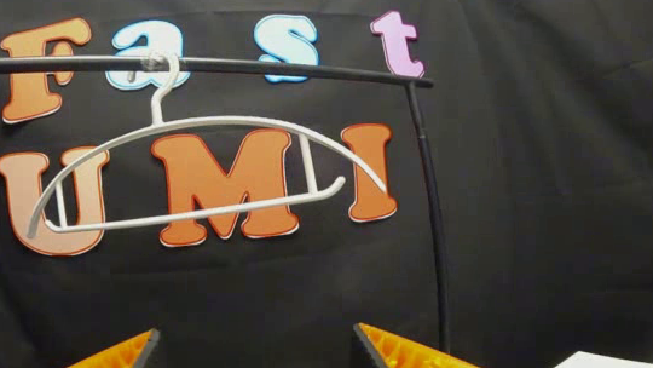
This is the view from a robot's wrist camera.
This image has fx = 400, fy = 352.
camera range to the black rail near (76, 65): 0.312 meters
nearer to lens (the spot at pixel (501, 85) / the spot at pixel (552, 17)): the spot at pixel (552, 17)
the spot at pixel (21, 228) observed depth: 0.801 meters
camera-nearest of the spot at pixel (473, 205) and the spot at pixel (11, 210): the spot at pixel (11, 210)
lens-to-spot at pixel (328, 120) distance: 1.196 meters
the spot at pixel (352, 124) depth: 1.236 meters
